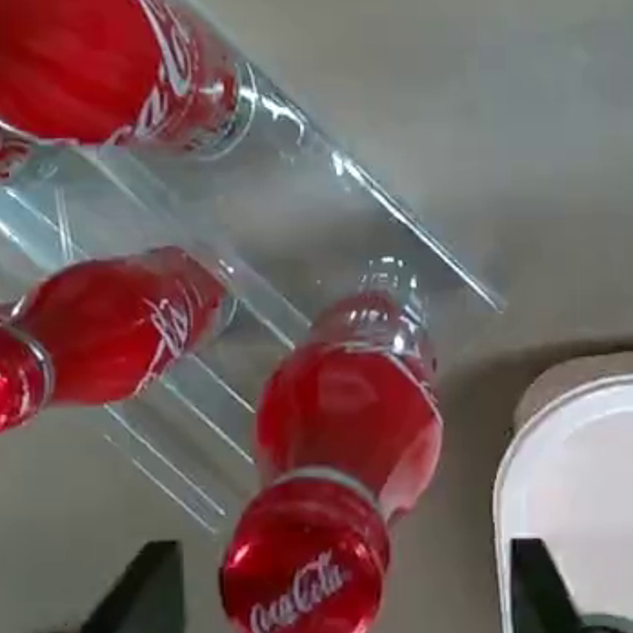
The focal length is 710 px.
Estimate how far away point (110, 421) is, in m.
0.47
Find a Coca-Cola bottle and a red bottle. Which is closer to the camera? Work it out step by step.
Coca-Cola bottle: pixel (348, 415), depth ≈ 16.1 cm
Red bottle: pixel (102, 328), depth ≈ 23.1 cm
Compare the depths: 16.1 < 23.1
Closer to the camera: Coca-Cola bottle
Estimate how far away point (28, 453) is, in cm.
47.6
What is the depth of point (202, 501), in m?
0.47
